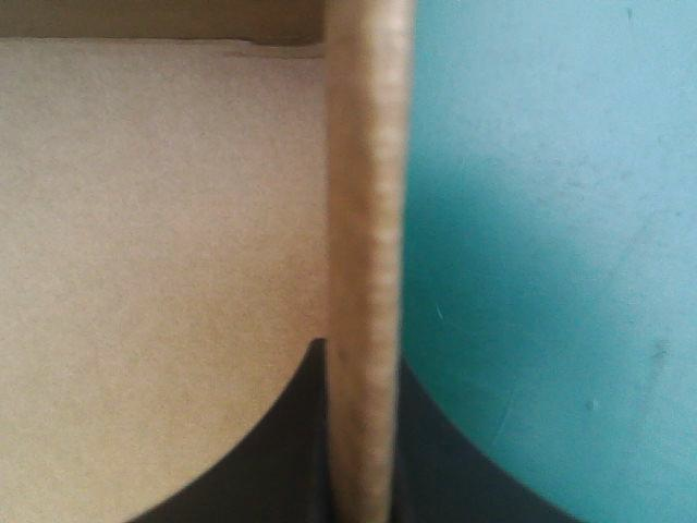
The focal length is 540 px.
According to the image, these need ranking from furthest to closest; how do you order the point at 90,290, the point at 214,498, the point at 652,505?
the point at 652,505 → the point at 90,290 → the point at 214,498

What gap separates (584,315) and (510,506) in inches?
7.78

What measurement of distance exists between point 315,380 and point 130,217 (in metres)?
0.094

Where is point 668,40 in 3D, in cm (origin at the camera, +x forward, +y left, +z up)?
(22.8, -13.5, 8.2)

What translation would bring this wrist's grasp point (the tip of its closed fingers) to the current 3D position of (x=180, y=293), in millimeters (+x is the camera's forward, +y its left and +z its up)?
(44, 53, 14)

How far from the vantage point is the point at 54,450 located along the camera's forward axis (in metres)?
0.185

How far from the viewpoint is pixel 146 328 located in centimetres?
17.0

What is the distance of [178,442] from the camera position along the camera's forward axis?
6.94 inches

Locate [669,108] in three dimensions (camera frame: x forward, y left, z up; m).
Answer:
(0.228, -0.135, 0.054)

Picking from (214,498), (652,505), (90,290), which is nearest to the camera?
(214,498)

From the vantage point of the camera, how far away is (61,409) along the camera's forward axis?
0.595 ft

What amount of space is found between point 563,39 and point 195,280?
0.191 metres

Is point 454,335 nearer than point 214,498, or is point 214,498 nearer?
point 214,498

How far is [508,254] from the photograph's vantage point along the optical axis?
0.825 feet

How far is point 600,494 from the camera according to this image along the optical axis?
23.8cm

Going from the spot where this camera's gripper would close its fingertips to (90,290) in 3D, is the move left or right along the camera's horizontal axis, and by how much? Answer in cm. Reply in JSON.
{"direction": "left", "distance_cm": 8.2}

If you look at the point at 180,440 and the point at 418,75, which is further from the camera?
the point at 418,75

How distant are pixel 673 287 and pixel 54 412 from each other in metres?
0.243

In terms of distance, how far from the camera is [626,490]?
0.768ft

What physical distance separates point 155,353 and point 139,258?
0.102ft

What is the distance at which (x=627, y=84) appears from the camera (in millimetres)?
234

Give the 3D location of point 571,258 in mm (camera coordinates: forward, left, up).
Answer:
(242, -100, -10)

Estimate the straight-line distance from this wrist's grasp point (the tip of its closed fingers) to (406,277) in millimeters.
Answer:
149

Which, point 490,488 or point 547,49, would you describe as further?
point 547,49

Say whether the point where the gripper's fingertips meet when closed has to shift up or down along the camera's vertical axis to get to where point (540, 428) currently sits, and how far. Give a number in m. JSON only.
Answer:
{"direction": "down", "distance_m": 0.055}

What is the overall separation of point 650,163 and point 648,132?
0.044 feet

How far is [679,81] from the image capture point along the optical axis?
22.7 cm
